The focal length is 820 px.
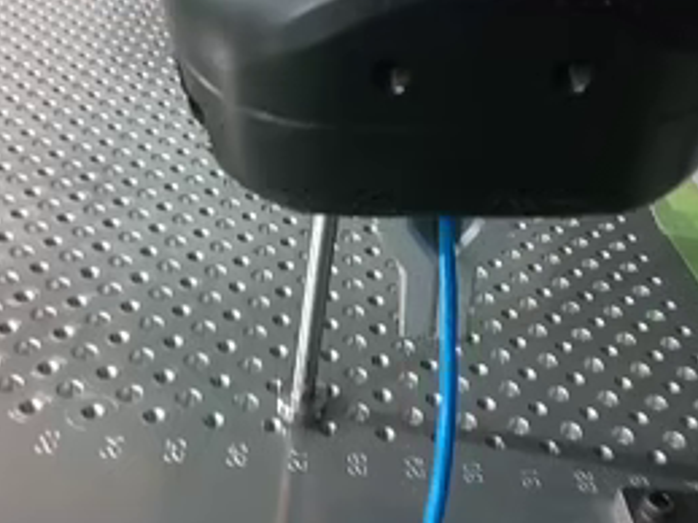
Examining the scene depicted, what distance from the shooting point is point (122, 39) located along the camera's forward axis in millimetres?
576

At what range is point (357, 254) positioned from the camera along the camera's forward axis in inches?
15.05

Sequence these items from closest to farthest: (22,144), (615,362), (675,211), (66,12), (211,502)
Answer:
(211,502) < (615,362) < (22,144) < (675,211) < (66,12)

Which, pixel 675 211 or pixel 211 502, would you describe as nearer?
pixel 211 502

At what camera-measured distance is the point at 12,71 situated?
50.6cm

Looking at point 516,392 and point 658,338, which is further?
point 658,338

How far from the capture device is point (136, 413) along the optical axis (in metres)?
0.280

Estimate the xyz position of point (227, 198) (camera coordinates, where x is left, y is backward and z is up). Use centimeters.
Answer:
(6.0, -41.1, 3.2)

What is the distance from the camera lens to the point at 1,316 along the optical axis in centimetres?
31.3

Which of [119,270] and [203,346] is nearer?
[203,346]

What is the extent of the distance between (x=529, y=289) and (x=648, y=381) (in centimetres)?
7.0

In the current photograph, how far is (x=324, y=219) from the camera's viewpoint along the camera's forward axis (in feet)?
0.808

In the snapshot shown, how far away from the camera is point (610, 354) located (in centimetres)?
34.7

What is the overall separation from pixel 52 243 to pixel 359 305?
0.449 ft

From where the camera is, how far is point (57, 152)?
16.85 inches

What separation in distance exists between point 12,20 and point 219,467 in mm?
433

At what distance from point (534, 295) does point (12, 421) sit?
22.4cm

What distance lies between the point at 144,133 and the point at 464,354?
233 millimetres

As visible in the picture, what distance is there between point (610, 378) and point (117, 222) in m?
0.228

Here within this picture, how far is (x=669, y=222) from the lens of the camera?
17.90 inches

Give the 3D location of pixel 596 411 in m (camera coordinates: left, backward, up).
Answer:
(-0.096, -0.312, -0.058)

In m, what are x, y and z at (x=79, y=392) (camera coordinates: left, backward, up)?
(0.093, -0.287, -0.045)

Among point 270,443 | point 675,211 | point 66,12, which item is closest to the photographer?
point 270,443
